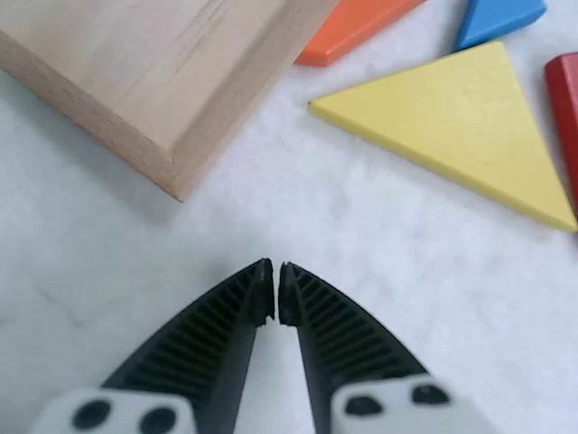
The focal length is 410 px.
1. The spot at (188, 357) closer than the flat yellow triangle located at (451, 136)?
yep
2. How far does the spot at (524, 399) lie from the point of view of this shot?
14.6 cm
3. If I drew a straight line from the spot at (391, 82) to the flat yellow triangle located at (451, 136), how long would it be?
2.8 cm
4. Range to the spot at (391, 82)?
14.3 cm
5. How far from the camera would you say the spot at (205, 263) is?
14.4 cm
